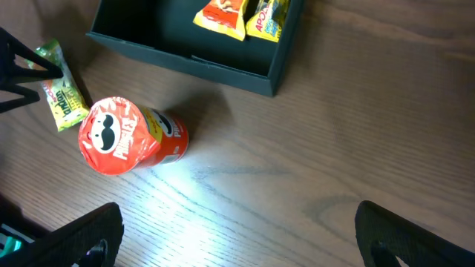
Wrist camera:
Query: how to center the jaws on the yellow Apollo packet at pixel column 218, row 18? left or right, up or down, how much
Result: Left 0.021 meters, up 0.076 meters.
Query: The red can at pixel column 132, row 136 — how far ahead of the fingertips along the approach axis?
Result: 0.120 meters.
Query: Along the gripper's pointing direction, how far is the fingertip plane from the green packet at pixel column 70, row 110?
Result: 0.229 meters.
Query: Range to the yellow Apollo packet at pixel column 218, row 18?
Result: 0.279 meters.
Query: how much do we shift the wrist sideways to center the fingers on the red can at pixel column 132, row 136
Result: Left 0.092 meters.
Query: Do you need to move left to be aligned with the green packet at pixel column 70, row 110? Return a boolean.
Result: True
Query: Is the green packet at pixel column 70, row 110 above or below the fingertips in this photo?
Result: Above.
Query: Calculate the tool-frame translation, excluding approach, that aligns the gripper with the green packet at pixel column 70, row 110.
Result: Left 0.222 meters, down 0.034 meters.
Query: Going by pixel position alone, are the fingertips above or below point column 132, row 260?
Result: Above.
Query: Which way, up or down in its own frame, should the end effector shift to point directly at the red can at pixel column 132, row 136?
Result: Down.
